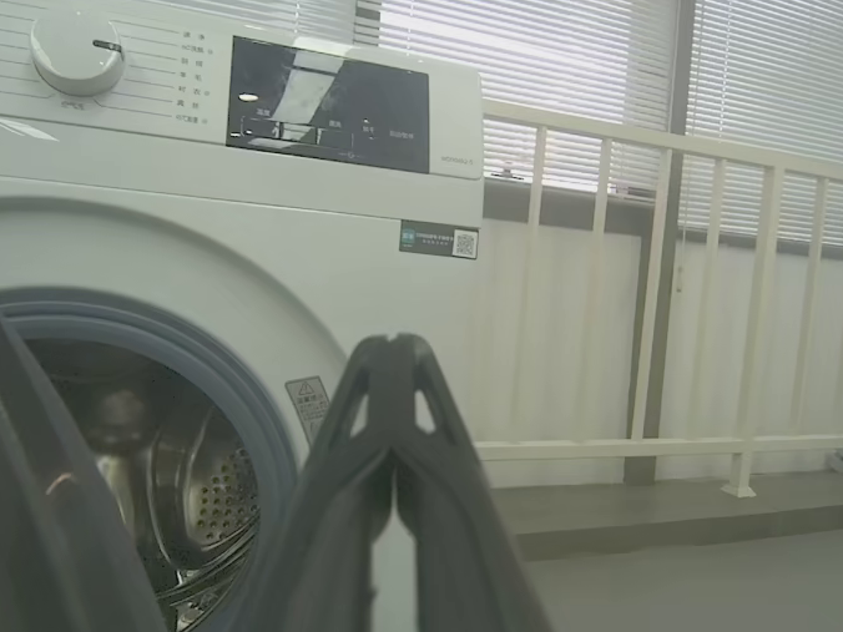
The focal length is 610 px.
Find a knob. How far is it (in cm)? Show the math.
Location: (75, 41)
Edge pixels: (31, 52), (122, 52)
Apparent span = 122 − 31 = 91 px
Real span ≈ 5.3 cm
Distance from the camera = focal length × real span ÷ apparent span = 610 × 5.3 ÷ 91 = 35.5 cm
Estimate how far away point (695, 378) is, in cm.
173.7
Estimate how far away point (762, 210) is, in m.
1.764
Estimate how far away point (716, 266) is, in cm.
173.4
